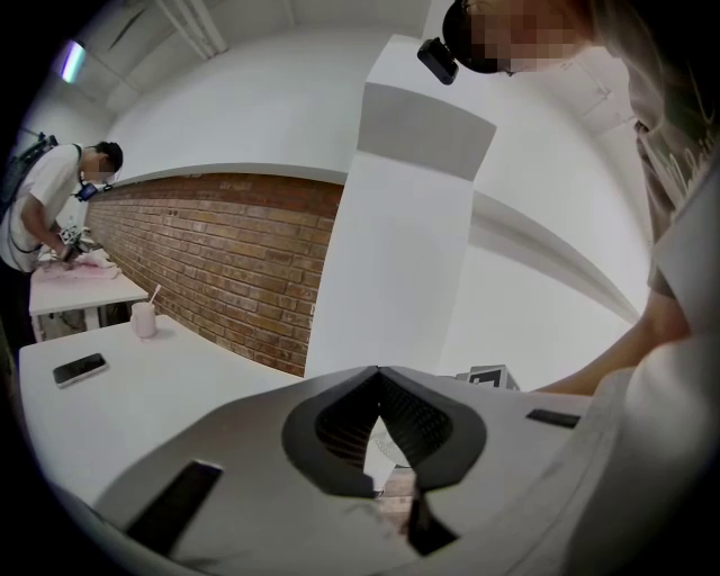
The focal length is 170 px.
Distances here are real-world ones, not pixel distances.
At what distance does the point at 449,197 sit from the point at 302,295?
0.641 m

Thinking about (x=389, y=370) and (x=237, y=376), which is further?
(x=237, y=376)

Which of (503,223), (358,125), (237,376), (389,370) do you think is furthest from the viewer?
(503,223)

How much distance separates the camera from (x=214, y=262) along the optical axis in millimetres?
629

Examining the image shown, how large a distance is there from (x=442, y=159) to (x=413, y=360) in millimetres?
632

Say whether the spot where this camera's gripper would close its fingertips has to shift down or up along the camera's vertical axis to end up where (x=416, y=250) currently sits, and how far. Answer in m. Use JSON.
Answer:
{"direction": "up", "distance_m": 0.146}

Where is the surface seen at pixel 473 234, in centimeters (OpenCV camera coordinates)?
(44.2, -21.1, 66.9)

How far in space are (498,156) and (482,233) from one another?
1.118ft

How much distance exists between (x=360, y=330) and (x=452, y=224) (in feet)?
1.380

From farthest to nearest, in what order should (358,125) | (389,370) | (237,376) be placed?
(358,125) → (237,376) → (389,370)

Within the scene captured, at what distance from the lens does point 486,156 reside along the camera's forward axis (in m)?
0.492

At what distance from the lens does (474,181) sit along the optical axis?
0.496 m

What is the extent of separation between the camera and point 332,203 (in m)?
0.644

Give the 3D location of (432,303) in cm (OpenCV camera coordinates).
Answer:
(17.7, 6.1, 48.2)

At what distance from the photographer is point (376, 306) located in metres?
0.477

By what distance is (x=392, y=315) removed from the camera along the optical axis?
0.479 m

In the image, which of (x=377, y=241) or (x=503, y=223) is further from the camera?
(x=503, y=223)

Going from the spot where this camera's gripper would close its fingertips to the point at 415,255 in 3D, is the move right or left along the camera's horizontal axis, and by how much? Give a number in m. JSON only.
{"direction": "right", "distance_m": 0.117}

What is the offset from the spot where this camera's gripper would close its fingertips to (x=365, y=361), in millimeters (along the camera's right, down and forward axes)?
(-29, 184, 370)

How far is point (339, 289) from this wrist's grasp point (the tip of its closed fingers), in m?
0.378

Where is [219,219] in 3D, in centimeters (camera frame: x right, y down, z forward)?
(-72.5, -29.9, 62.1)

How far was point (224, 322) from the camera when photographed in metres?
0.642

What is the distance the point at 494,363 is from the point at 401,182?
0.911 meters

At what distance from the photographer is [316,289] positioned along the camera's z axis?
0.660 meters

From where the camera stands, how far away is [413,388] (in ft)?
0.243

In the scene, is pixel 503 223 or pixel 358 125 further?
pixel 503 223

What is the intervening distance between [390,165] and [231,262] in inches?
30.08
